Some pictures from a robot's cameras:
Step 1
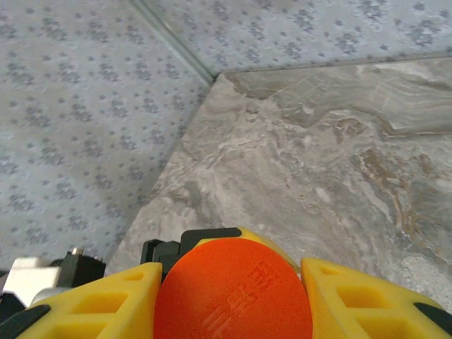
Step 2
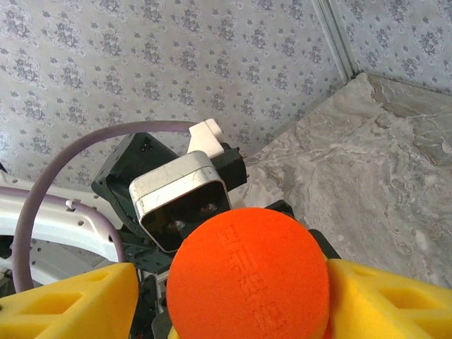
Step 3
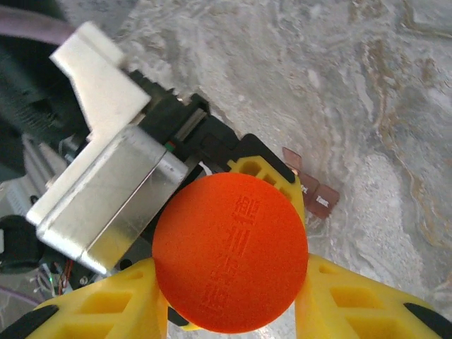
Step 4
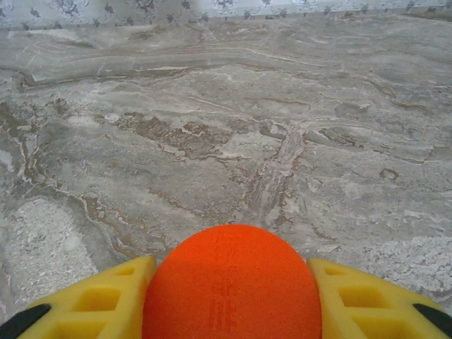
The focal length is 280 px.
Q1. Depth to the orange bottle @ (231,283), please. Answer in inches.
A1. 3.1 inches

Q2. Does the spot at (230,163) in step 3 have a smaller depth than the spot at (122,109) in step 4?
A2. yes

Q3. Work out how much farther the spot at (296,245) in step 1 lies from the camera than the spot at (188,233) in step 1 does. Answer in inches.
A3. 9.4 inches

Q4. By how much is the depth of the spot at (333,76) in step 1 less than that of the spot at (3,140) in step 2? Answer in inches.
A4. 4.2 inches

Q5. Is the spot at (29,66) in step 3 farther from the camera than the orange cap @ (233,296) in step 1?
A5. yes

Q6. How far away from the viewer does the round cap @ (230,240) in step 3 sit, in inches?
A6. 3.3 inches

